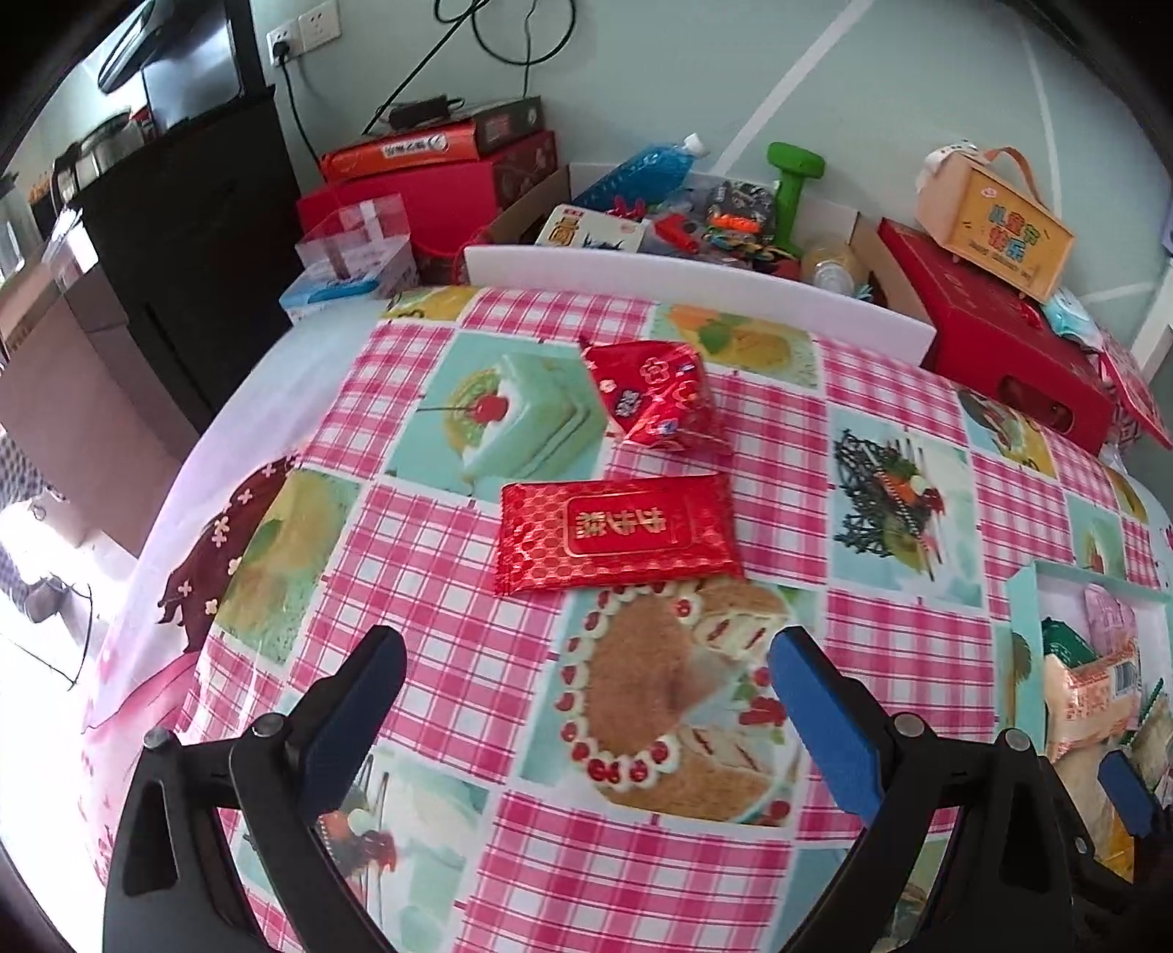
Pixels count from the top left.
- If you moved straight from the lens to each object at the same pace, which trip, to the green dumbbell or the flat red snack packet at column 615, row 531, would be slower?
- The green dumbbell
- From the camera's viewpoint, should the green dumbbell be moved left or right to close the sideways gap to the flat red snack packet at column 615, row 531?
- Left
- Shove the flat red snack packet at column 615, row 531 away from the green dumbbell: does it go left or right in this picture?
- Left
